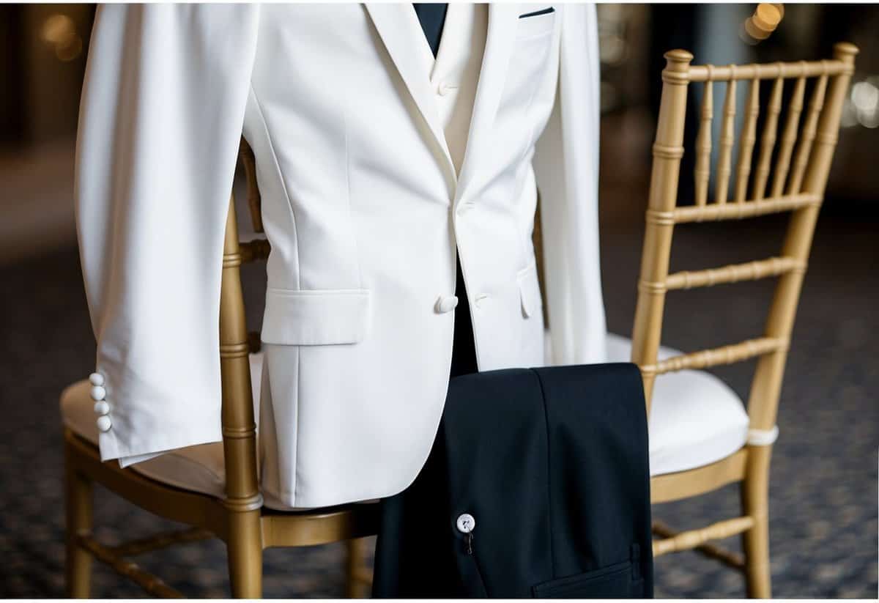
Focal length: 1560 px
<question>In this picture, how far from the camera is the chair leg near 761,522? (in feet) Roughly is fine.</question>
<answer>7 feet</answer>
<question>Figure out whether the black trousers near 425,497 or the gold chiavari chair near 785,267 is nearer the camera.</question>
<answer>The black trousers</answer>
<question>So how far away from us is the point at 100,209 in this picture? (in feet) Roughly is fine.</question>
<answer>5 feet</answer>
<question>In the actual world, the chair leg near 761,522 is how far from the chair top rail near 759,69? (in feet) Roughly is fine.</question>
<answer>2 feet</answer>
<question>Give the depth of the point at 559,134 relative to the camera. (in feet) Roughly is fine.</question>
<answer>6 feet</answer>
